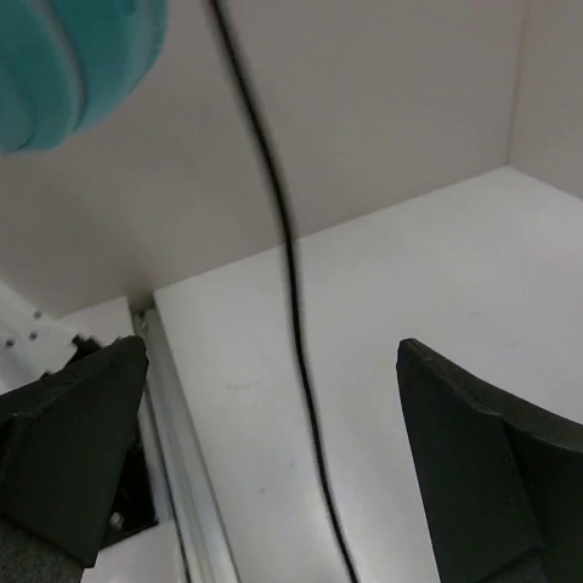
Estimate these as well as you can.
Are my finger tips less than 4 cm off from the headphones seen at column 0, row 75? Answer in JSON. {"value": false}
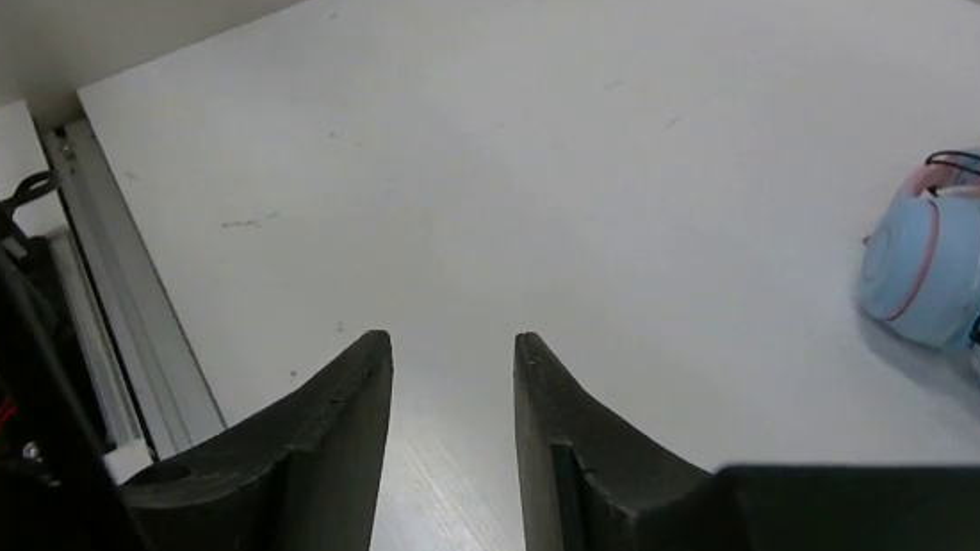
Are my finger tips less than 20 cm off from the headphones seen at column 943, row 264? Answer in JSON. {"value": false}
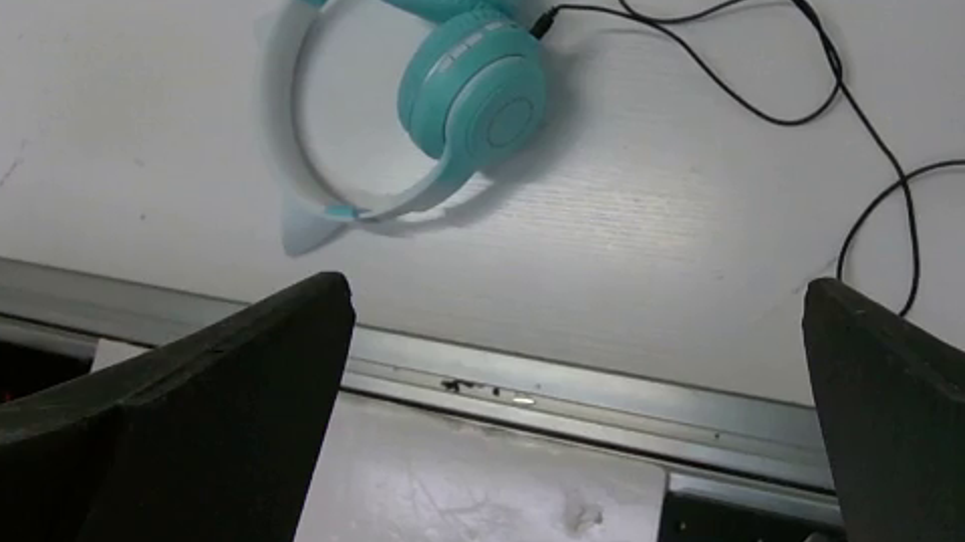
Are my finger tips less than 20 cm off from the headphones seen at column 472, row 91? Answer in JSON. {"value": false}
